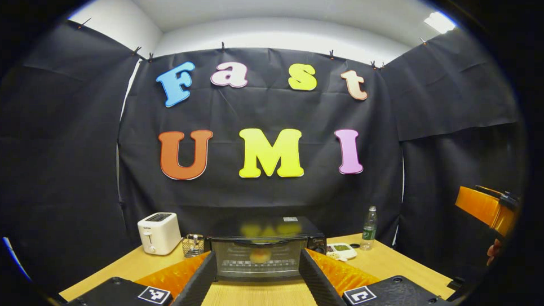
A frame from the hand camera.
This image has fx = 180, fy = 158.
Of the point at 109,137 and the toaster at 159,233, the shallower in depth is the toaster at 159,233.
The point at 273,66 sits 104 centimetres from the camera.
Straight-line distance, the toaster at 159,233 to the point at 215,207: 35 centimetres.
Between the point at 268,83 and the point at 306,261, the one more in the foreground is the point at 306,261.
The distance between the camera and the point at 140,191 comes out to 78 centimetres.
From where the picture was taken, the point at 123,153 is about 77 centimetres away.
